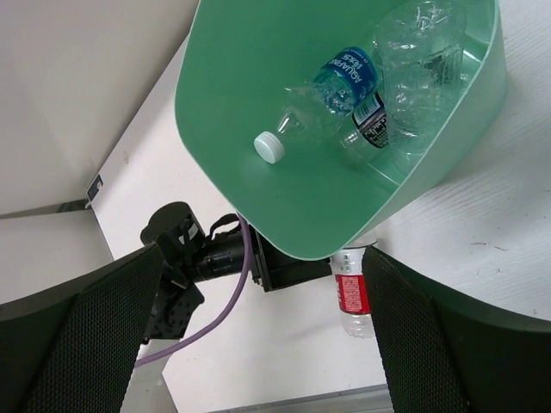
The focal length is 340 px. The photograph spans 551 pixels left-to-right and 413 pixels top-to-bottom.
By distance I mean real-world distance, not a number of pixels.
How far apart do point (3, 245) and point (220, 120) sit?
0.889 metres

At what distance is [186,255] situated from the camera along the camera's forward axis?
43.2 cm

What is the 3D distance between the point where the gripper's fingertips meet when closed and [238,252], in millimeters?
294

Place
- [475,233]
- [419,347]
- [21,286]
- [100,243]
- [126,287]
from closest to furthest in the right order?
[419,347]
[126,287]
[475,233]
[21,286]
[100,243]

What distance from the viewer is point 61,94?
2.078 feet

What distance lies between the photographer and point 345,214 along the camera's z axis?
32.3cm

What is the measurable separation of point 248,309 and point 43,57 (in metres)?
0.565

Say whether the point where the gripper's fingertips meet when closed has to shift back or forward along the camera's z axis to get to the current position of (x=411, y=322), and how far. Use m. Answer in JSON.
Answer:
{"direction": "back", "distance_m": 0.054}

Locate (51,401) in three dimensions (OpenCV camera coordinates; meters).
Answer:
(-0.053, 0.044, 0.078)

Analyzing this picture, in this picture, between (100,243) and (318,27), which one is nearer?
(318,27)

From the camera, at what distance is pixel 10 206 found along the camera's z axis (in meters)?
0.894

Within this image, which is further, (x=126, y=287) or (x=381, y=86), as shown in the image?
(x=381, y=86)

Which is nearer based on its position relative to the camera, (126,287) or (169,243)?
(126,287)

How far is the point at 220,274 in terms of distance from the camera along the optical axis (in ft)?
1.481

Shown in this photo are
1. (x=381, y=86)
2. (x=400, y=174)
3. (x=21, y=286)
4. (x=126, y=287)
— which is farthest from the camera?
(x=21, y=286)

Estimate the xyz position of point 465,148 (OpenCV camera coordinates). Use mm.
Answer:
(189, -63, 334)

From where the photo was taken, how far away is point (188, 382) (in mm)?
855

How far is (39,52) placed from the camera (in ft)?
1.749

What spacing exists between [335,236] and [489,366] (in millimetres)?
212

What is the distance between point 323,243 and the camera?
10.27 inches

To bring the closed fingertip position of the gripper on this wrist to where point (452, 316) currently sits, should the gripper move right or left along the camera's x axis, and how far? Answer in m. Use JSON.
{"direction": "right", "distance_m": 0.046}

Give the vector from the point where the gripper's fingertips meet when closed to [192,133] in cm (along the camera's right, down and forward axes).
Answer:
(-6.8, -8.6, 14.9)

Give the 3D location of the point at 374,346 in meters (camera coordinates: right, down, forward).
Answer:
(0.149, 0.204, 0.509)

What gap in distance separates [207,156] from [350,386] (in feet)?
1.500

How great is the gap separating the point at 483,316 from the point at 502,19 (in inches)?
15.88

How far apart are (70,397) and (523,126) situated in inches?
17.17

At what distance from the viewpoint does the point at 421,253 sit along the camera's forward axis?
443 millimetres
